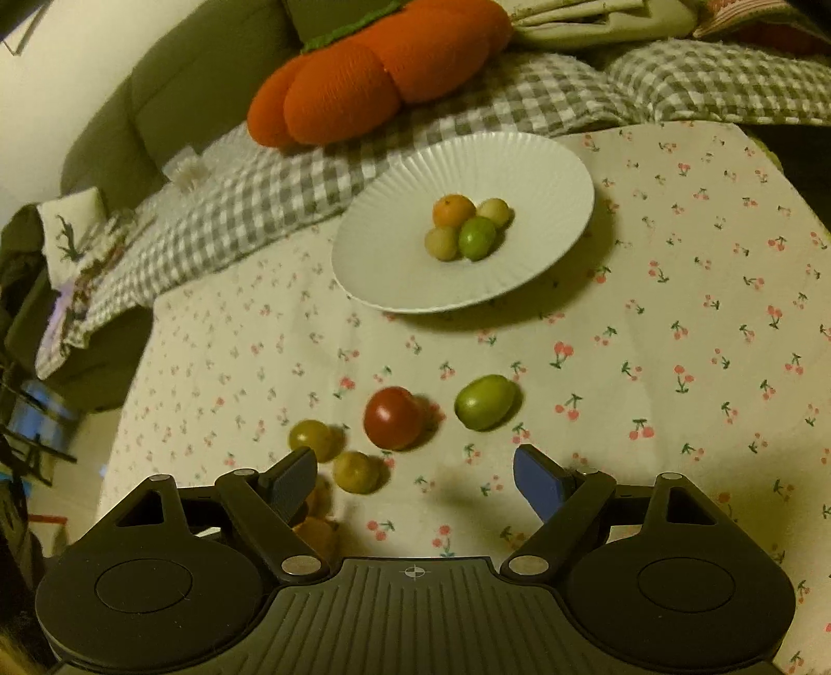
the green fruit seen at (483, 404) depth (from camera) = 210 millimeters
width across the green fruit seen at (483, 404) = 35 millimeters
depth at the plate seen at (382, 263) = 304 millimeters
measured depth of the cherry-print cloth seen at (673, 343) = 196 millimeters
